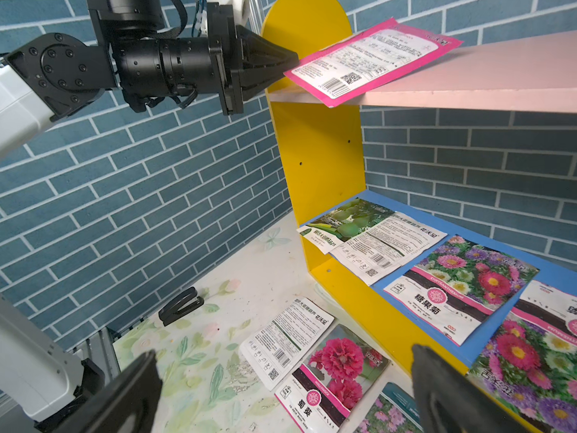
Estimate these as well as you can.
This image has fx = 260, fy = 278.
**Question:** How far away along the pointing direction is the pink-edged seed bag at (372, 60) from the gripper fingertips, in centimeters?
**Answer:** It's 27.1 cm.

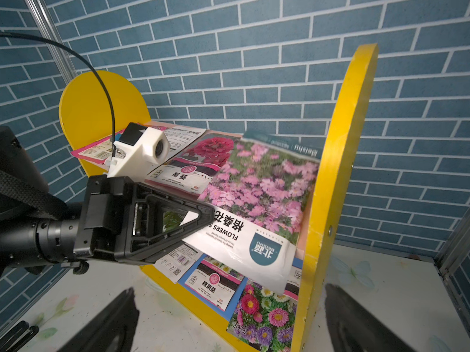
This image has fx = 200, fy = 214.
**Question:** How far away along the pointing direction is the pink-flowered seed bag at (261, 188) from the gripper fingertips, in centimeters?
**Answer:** It's 13.4 cm.

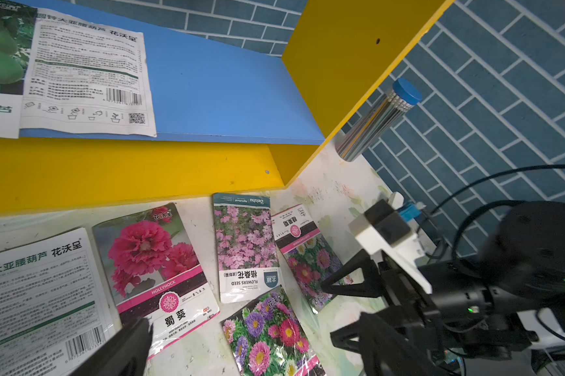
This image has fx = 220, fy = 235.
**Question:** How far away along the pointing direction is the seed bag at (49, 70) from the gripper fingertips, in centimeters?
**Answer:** It's 18.6 cm.

